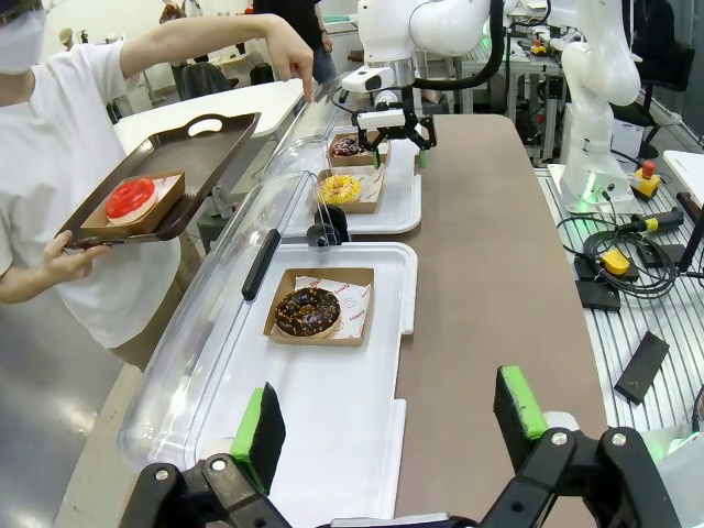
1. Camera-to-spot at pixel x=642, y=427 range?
Around 0.488 m.
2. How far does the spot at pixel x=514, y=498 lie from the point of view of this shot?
Around 0.070 m.
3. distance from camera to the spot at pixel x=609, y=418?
Around 0.519 m.
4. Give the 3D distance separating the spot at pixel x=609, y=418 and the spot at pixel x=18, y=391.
Around 2.634 m.
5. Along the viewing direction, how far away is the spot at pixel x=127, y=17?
Around 3.585 m.
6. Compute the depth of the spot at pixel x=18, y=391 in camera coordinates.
Around 1.633 m.
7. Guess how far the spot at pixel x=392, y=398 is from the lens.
Around 0.448 m.
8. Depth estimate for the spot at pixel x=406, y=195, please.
Around 0.765 m.
